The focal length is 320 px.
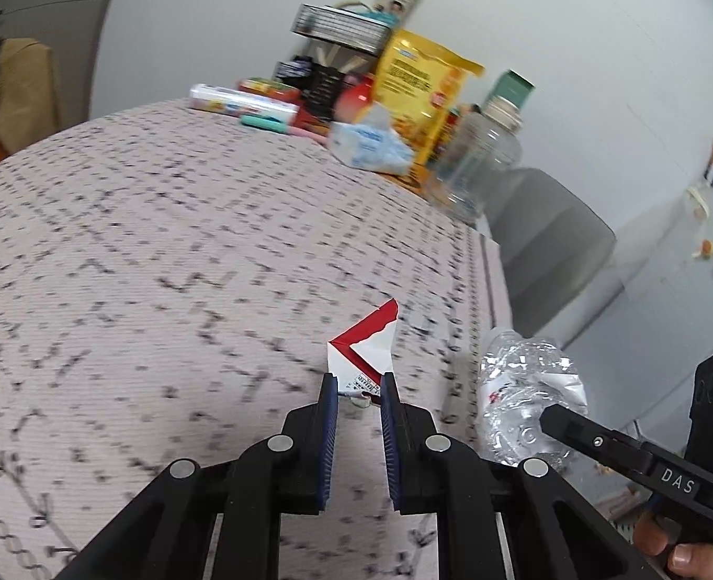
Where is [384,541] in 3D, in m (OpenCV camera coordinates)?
(0.016, 0.139, 0.138)

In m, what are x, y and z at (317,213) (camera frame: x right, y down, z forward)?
(-0.044, -0.085, 0.352)

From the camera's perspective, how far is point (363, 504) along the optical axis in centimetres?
15.1

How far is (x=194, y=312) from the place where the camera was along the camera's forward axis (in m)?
0.197

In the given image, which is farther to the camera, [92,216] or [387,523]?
[92,216]

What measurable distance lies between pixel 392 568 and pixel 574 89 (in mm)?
1118

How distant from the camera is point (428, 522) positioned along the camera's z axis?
0.154 metres

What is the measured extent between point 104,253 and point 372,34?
812 millimetres

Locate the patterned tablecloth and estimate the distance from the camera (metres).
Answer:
[147, 239], 0.223 metres

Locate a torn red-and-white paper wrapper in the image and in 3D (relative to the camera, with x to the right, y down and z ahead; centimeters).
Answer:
(364, 346), at (0.4, 2.8, 15.5)

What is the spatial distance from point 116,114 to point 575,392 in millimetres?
672

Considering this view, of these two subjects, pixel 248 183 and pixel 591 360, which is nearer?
pixel 248 183

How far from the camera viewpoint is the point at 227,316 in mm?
207

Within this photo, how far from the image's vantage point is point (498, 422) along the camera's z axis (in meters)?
0.158

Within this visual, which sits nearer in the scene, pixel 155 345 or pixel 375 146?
pixel 155 345

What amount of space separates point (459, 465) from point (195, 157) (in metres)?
0.412

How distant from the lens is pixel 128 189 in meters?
0.252

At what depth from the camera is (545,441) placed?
0.156 m

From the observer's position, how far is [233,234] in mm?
270
